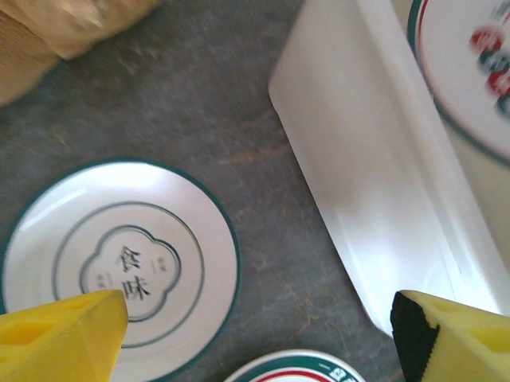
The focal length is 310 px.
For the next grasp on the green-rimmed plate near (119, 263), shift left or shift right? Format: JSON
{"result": "left"}
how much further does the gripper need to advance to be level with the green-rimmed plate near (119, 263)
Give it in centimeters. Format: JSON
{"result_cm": 13.3}
